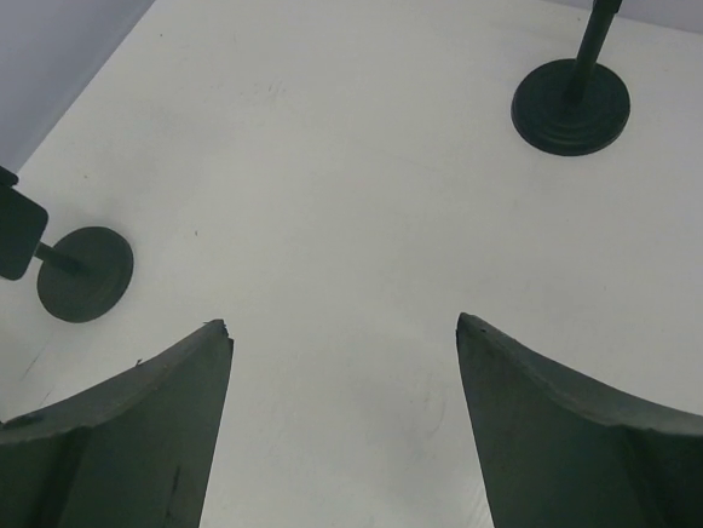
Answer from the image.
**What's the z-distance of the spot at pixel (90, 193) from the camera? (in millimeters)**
Estimated at 577 mm.

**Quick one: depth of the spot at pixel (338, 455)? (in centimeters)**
It's 40.7 cm away.

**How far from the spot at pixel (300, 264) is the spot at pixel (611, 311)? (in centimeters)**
~29.1 cm

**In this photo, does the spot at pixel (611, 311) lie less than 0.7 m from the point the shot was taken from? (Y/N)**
Y

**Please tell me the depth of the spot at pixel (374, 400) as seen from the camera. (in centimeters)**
Somewhere near 41.9 cm.

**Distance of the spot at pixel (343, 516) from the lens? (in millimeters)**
Its depth is about 389 mm.

